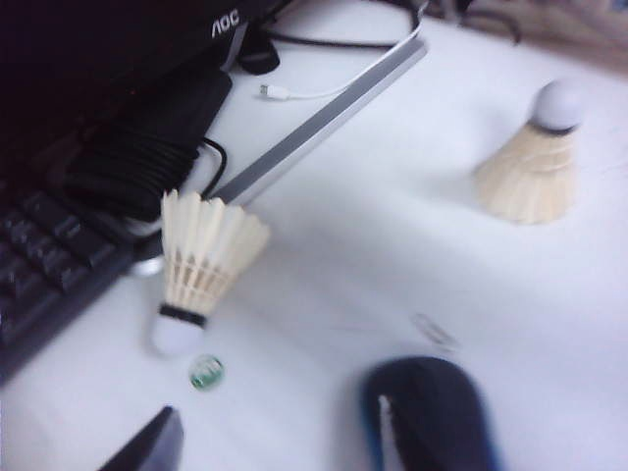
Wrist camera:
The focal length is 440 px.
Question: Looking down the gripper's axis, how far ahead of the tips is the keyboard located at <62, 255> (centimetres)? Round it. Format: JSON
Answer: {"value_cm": 16}

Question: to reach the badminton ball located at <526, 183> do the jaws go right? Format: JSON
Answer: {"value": true}

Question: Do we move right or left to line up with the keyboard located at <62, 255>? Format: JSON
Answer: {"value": "left"}

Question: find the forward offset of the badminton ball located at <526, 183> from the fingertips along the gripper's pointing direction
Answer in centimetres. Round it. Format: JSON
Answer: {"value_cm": 19}

